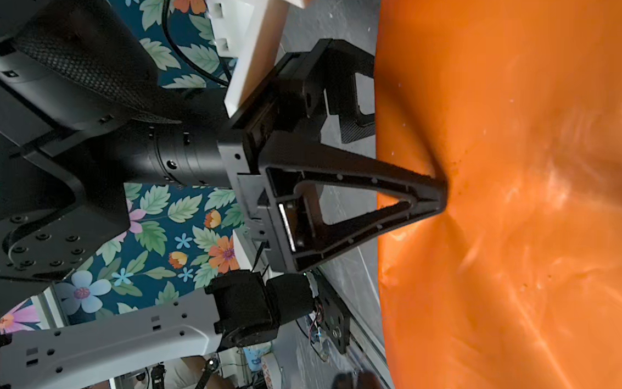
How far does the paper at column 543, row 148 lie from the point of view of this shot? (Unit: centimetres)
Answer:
10.4 cm
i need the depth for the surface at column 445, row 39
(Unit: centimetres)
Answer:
13.0 cm
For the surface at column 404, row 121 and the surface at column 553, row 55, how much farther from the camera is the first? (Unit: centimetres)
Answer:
7.4 cm
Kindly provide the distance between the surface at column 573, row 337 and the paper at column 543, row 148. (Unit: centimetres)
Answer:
5.6 cm
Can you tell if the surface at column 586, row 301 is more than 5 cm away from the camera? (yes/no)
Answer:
yes
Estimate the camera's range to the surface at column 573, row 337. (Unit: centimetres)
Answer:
10.7 cm
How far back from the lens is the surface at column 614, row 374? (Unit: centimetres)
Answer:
9.7 cm
